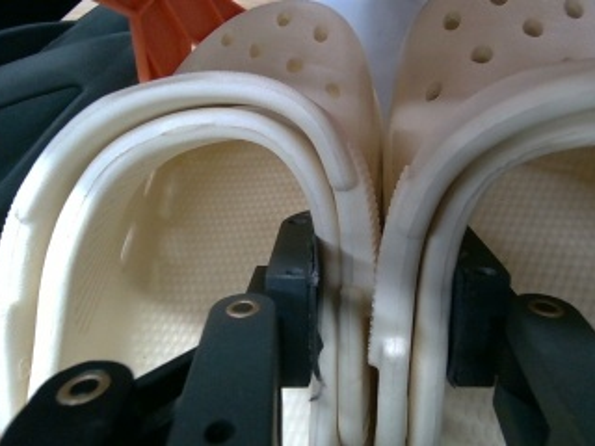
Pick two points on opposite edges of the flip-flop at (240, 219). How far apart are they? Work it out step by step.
True size ~ 8.7 cm
Edges: (13, 206), (375, 227)
Apparent size = sqrt((375 - 13)**2 + (227 - 206)**2) = 363 px
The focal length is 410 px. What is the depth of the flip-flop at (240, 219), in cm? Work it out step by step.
Depth = focal length * true size / apparent size = 410 * 8.7 / 363 = 9.8 cm
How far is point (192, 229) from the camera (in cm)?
16.8
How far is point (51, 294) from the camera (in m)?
0.107
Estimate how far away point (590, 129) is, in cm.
6.7
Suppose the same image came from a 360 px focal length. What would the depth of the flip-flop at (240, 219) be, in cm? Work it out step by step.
Depth = focal length * true size / apparent size = 360 * 8.7 / 363 = 8.6 cm
